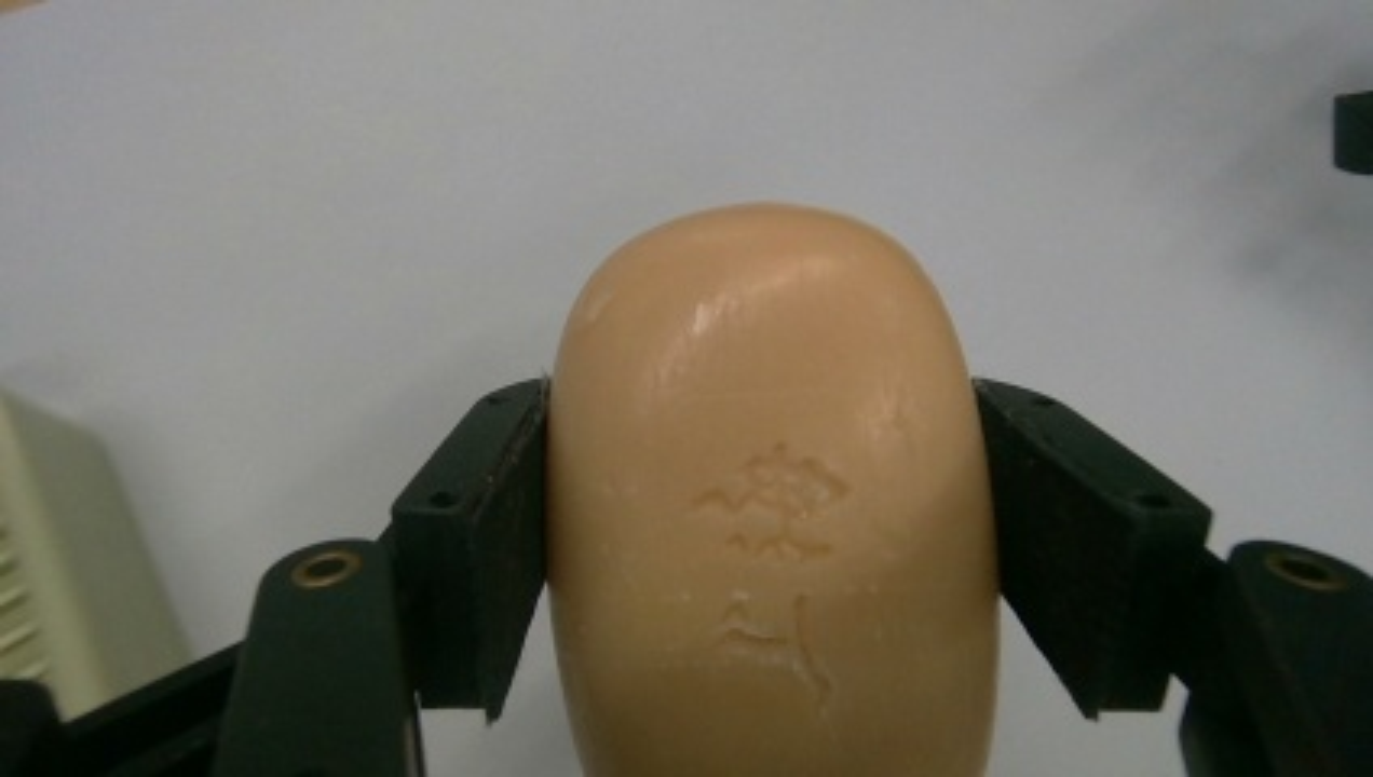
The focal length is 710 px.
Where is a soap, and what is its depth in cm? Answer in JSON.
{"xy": [775, 539], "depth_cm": 7.5}
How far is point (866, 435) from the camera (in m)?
0.077
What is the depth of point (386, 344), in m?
0.205
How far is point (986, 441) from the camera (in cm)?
9.0
